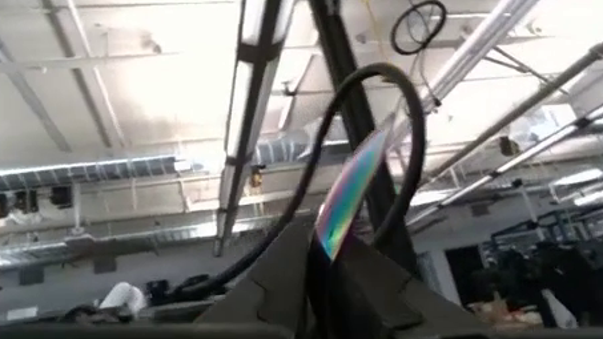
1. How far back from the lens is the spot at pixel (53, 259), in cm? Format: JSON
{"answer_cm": 445.3}
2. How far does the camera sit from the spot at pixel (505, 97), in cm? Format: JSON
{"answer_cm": 373.4}
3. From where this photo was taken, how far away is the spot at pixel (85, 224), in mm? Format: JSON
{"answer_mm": 4254}
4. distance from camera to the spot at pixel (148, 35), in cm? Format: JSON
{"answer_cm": 254.7}
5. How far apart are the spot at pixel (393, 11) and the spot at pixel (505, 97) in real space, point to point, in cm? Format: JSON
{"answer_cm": 153.3}
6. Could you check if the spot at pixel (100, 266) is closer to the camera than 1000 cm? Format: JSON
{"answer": true}
